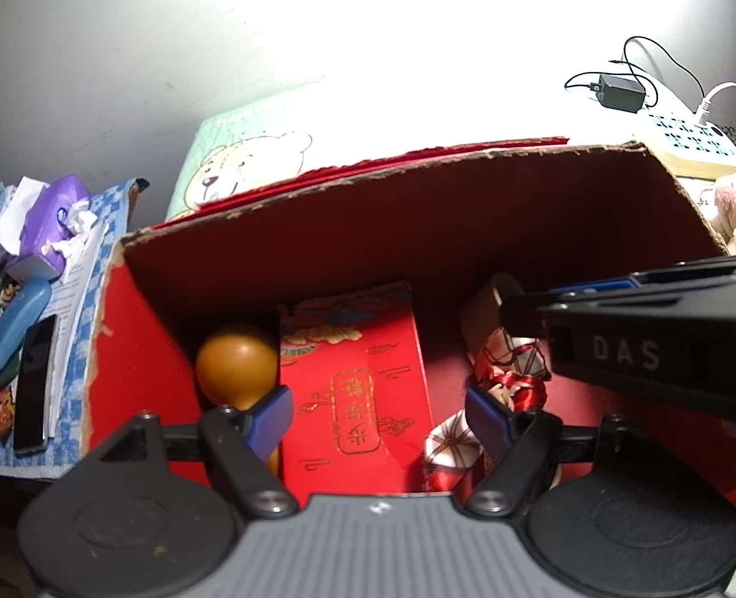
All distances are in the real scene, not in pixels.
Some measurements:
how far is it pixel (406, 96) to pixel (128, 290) around 0.406 meters
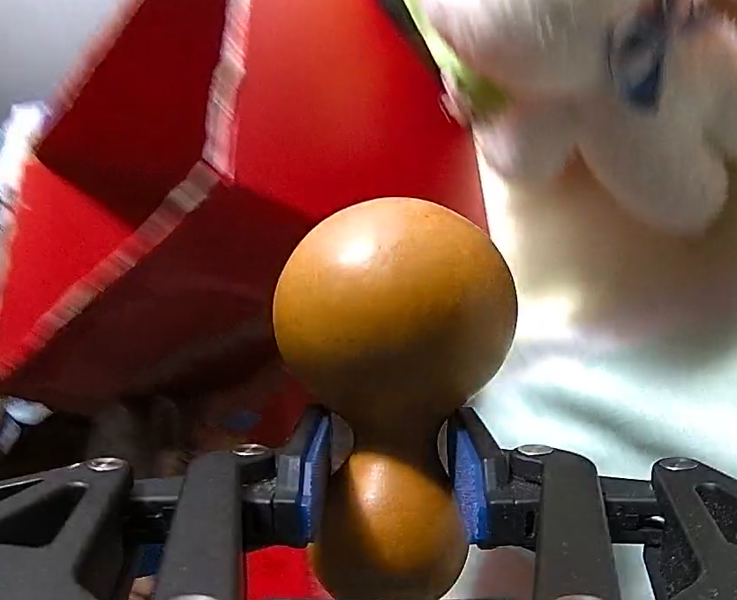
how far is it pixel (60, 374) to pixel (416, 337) around 0.286 meters
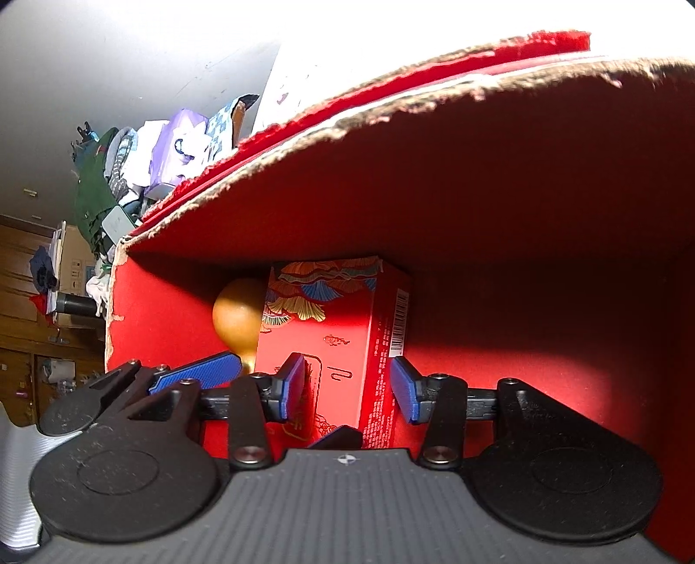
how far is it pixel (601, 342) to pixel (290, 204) around 0.147 meters
